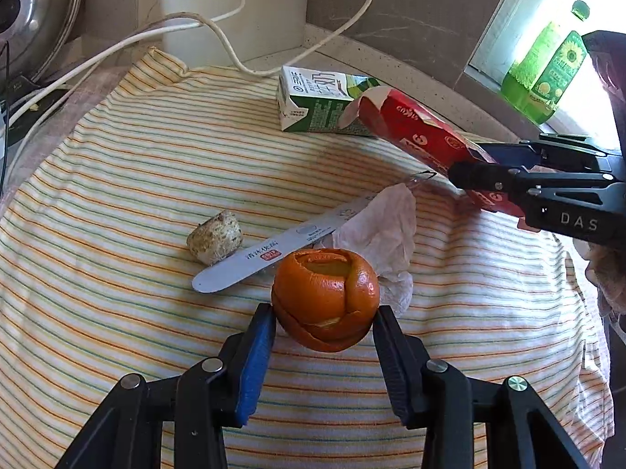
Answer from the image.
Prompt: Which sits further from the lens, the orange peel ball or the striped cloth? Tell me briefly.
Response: The striped cloth is the more distant one.

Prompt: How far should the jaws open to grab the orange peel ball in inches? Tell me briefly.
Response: Looks like 1.7in.

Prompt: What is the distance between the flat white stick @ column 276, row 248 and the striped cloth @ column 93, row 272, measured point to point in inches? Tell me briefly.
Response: It comes to 4.6in.

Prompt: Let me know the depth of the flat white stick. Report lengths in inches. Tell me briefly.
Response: Roughly 6.1in.

